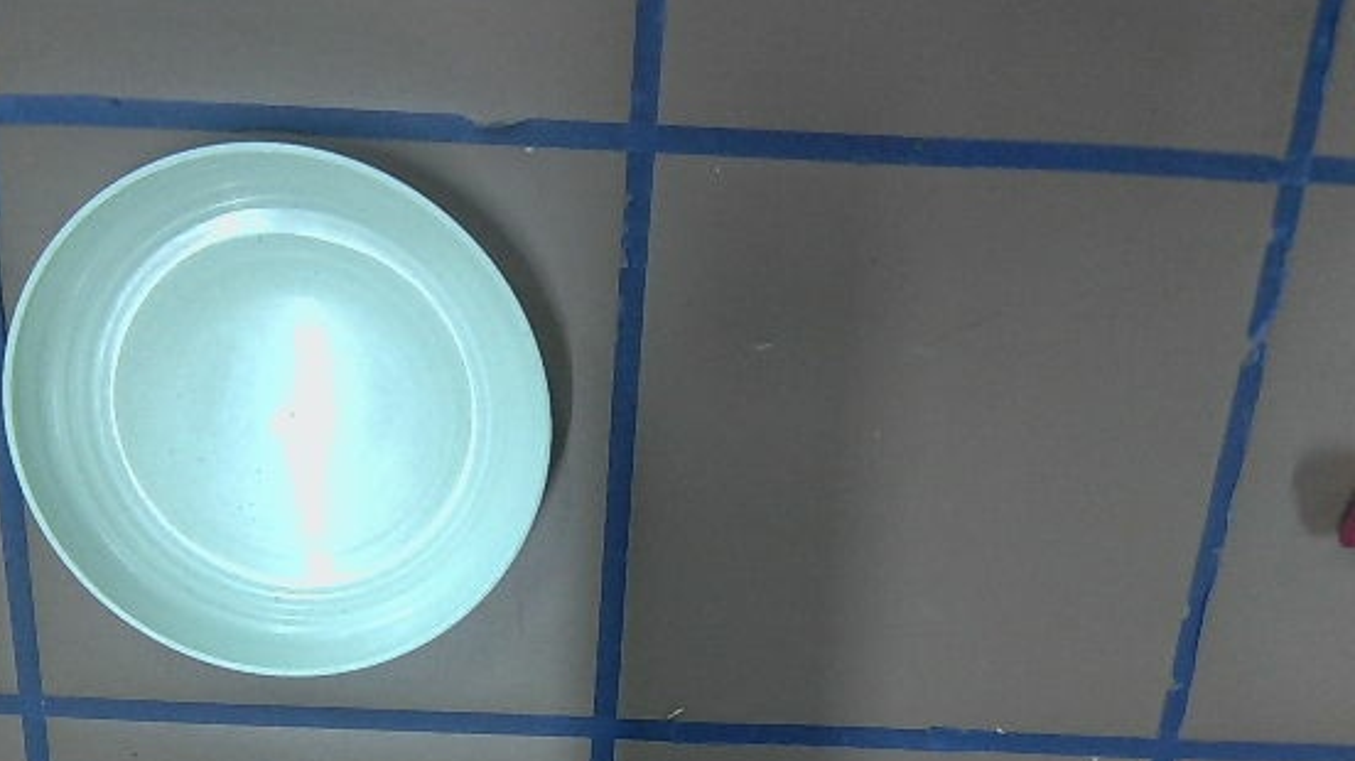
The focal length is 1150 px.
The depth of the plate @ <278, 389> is 436 mm.
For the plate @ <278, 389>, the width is 197 mm.
